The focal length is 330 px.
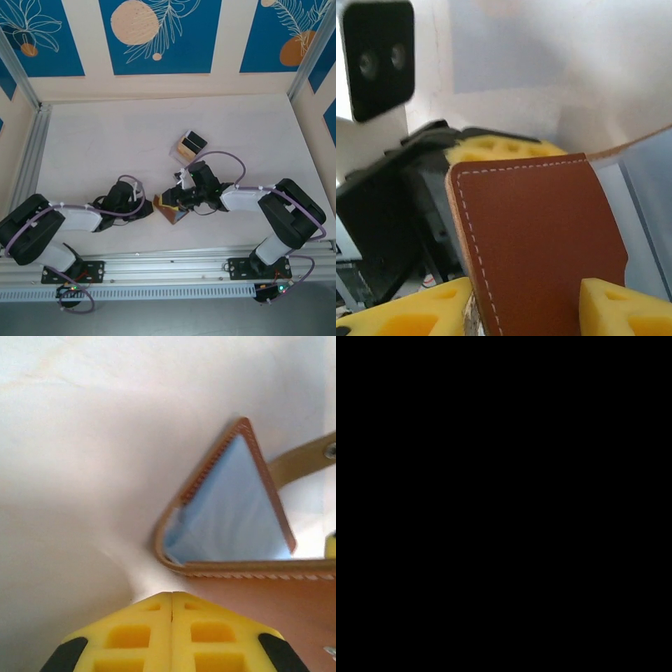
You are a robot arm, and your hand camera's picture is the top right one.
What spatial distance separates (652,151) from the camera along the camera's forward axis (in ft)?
0.392

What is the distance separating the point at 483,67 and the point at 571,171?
14.9 centimetres

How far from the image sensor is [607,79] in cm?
13.4

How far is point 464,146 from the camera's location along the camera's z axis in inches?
5.61

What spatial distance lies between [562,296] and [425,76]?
0.352m

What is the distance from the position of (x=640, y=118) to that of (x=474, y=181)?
7.0 cm

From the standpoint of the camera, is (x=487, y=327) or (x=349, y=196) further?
(x=349, y=196)

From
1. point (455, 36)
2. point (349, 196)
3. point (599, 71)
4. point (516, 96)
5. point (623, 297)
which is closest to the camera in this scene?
point (623, 297)

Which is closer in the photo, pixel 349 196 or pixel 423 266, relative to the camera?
pixel 349 196

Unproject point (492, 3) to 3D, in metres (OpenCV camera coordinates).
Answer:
(-0.007, -0.105, 0.210)

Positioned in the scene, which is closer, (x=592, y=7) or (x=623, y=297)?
(x=623, y=297)

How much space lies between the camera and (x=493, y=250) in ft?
0.294

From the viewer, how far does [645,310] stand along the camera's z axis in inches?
2.71

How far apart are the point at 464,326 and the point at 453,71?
0.259 metres

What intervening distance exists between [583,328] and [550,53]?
128 millimetres

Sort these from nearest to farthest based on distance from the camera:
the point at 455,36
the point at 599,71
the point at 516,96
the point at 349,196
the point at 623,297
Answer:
1. the point at 623,297
2. the point at 349,196
3. the point at 599,71
4. the point at 516,96
5. the point at 455,36

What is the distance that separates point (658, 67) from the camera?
111 mm

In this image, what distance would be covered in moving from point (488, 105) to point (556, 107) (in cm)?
8.7

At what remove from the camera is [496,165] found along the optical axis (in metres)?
0.104

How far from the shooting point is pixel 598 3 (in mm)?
130

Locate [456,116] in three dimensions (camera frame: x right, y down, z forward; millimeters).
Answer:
(-45, -49, 317)

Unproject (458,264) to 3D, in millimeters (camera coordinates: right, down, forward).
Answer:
(-19, 41, 140)

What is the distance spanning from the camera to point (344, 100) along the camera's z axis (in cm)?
11.8
